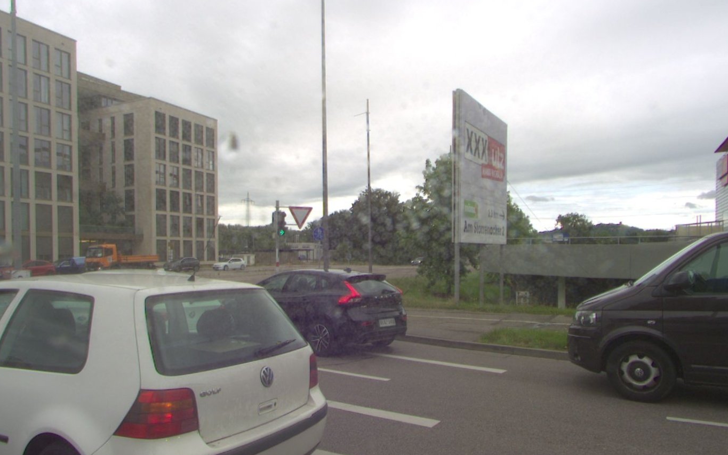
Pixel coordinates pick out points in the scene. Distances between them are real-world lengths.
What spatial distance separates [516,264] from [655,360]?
723 inches

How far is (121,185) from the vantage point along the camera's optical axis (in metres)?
74.8

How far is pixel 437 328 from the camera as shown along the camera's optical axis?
1134cm

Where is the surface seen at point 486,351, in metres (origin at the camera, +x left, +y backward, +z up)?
(-2.18, -9.50, -2.14)

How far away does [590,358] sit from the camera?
6455 mm

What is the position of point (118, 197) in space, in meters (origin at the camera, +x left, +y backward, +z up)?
(34.23, -70.59, 4.05)

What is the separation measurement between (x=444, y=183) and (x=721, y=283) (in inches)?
997

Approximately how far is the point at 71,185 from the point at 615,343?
2622 inches

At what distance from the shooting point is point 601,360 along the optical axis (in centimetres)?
636

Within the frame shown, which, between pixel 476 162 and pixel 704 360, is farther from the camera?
pixel 476 162

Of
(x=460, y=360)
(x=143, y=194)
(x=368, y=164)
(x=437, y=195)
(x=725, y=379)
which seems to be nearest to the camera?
(x=725, y=379)

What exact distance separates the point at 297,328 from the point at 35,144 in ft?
213

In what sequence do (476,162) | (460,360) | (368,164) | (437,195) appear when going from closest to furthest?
(460,360), (476,162), (437,195), (368,164)

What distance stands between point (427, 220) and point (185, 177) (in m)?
56.1

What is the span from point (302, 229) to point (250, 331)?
1438 centimetres

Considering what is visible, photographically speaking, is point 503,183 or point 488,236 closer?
point 488,236

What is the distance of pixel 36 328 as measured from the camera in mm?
2994

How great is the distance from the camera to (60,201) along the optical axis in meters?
58.7

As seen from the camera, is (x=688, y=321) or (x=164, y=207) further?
(x=164, y=207)

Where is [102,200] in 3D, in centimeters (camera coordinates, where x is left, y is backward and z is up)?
(3621, -7014, 367)

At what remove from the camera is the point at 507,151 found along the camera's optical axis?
19.7 metres

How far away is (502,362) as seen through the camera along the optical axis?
27.9 feet

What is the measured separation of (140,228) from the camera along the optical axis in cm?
7292
